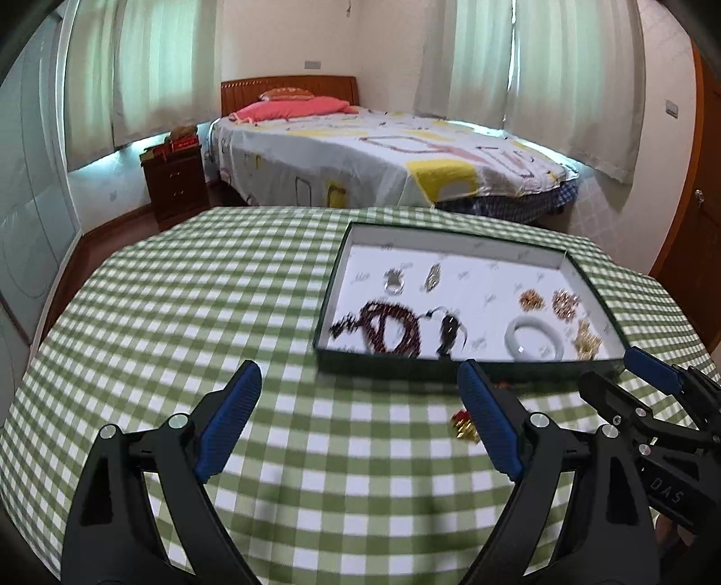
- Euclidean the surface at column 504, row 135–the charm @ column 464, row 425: 1.91 meters
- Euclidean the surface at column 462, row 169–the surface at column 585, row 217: 1.35 meters
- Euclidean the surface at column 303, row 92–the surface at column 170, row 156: 1.12 meters
